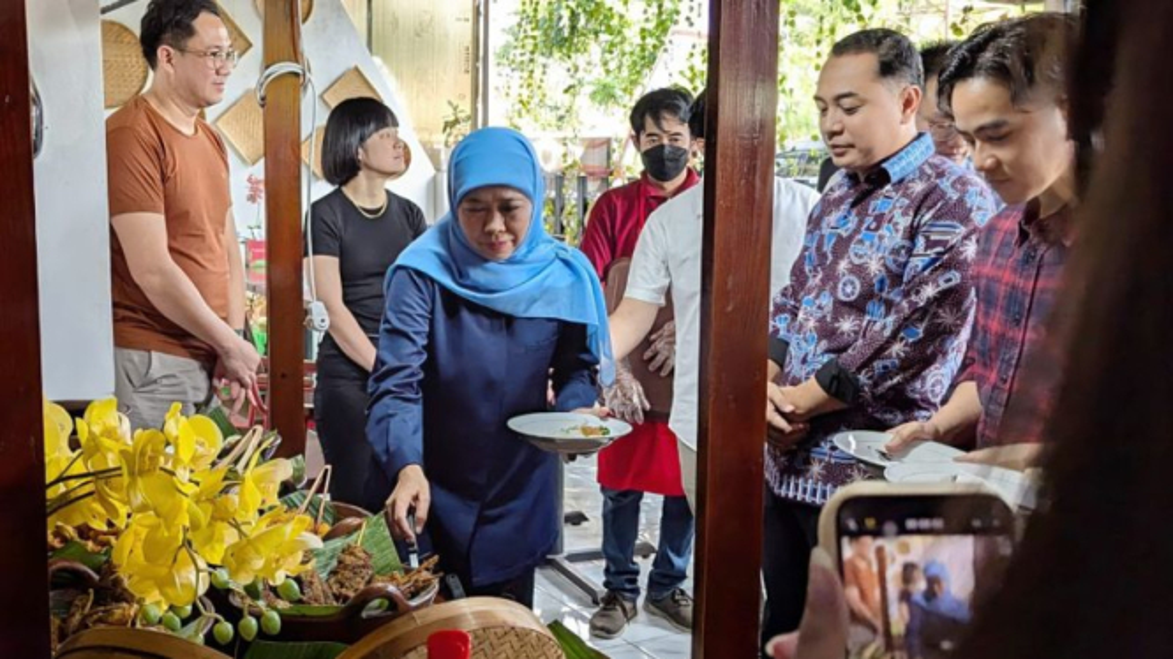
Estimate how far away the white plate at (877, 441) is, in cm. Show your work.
Edges: (831, 441), (963, 452)
Actual size ≈ 20.5 cm
Apparent size = √((963 − 831)² + (452 − 441)²) = 132 px
Focal length ≈ 1010 px
Distance = focal length × actual size ÷ apparent size = 1010 × 20.5 ÷ 132 = 156.9 cm
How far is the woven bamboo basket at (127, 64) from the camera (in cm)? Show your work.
Edges: (112, 19), (115, 108)
Actual size ≈ 21.7 cm
Apparent size = √((115 − 112)² + (108 − 19)²) = 89 px
Distance = focal length × actual size ÷ apparent size = 1010 × 21.7 ÷ 89 = 246.3 cm
